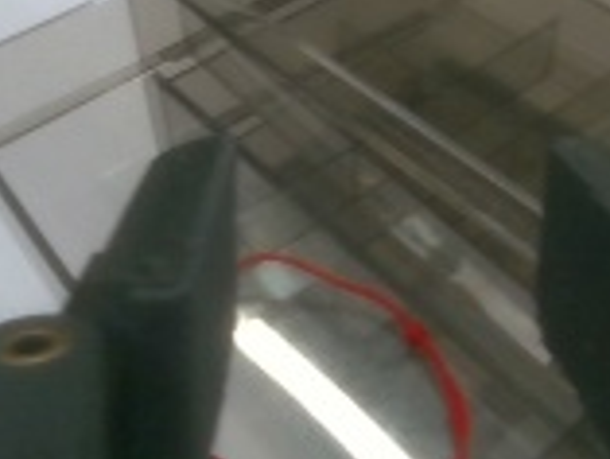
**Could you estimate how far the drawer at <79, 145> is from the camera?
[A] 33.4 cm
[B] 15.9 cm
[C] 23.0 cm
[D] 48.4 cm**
C

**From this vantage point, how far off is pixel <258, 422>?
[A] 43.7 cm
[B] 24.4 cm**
B

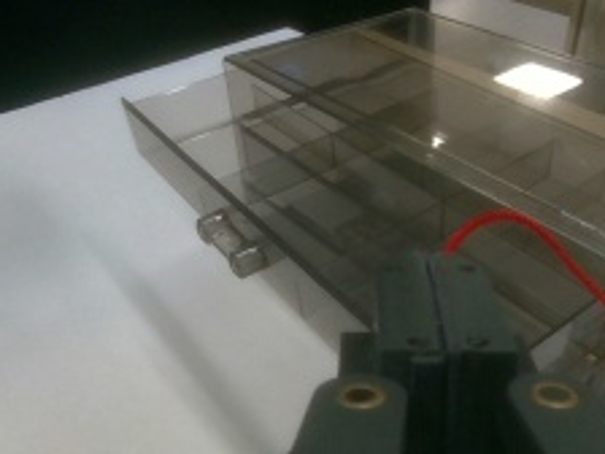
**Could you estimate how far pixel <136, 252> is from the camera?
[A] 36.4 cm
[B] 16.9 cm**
A

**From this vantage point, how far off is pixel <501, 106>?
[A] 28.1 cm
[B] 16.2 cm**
A

